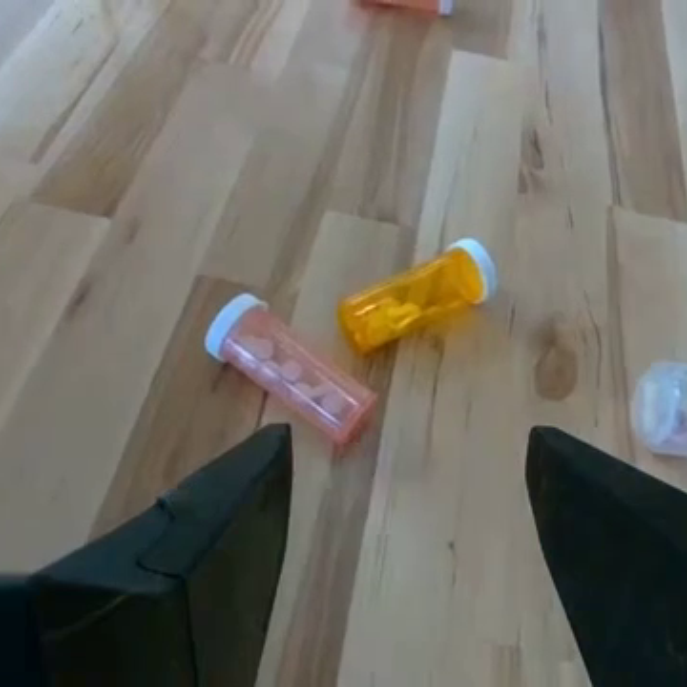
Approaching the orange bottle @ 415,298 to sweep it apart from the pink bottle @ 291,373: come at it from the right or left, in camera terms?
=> Left
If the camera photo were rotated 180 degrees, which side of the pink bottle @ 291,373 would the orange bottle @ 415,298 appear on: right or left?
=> Left
